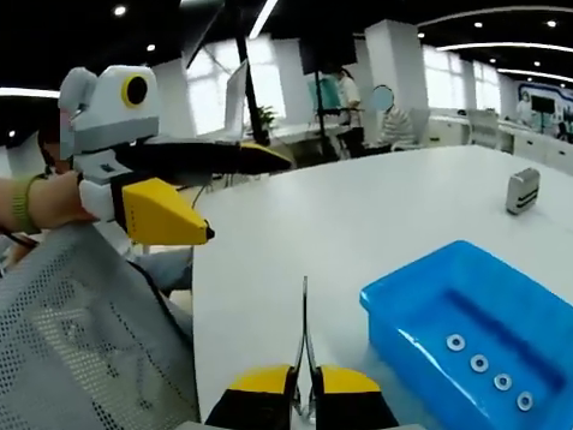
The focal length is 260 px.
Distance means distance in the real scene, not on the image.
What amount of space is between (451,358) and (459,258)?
88mm

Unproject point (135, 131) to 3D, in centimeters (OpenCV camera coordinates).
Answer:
(-12.1, -7.0, 17.1)

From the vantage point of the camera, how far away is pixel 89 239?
0.176 m

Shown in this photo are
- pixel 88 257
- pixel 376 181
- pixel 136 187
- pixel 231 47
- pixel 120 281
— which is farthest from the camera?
pixel 231 47

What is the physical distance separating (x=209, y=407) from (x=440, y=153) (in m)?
0.930

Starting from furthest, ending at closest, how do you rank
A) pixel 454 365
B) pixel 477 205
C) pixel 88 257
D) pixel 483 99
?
pixel 483 99 → pixel 477 205 → pixel 88 257 → pixel 454 365

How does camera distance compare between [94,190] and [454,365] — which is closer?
[94,190]

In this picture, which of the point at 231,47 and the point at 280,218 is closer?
the point at 280,218

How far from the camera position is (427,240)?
28.9 cm

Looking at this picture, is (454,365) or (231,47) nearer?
(454,365)

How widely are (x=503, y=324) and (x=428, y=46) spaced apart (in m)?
5.749

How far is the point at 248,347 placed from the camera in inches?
7.58

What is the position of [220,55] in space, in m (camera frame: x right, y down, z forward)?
(-1.108, -2.642, 3.498)

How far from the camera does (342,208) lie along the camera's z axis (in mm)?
427

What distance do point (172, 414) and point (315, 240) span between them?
26.8 centimetres

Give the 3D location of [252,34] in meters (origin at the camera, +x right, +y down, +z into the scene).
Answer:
(-0.590, -2.978, 3.369)

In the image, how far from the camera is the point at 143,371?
0.143m

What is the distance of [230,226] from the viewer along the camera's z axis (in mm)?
440

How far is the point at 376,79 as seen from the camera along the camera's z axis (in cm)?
341.1

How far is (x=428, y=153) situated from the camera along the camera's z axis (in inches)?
30.10

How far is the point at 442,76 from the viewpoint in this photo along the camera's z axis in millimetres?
4018

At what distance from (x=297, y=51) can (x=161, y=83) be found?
91.01 inches

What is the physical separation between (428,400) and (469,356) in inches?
2.20
